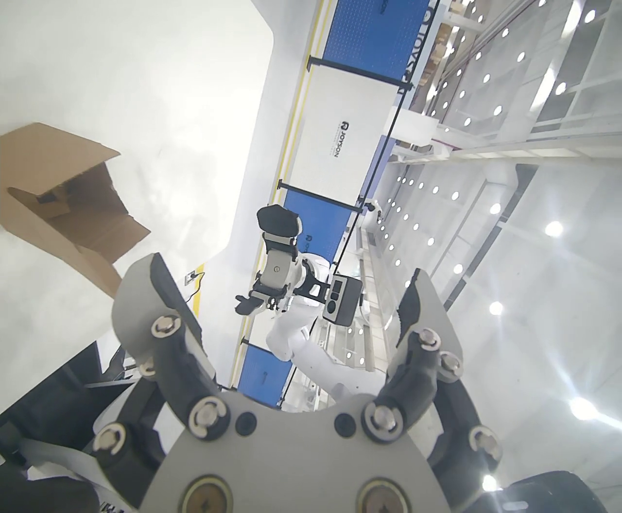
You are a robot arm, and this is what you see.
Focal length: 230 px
> In this picture, how far from the camera is point [214, 456]?
5 centimetres
> Is point [500, 61] or is point [533, 90] the farther one from the camera?
point [500, 61]
> So which is further, point [222, 230] or point [348, 42]?
point [348, 42]
> Estimate how far from the lens point [252, 8] is.
42 centimetres
> Find the distance between point [222, 230] and point [500, 61].
706 centimetres
> How far from the camera would you say point [522, 194] is?
433 centimetres
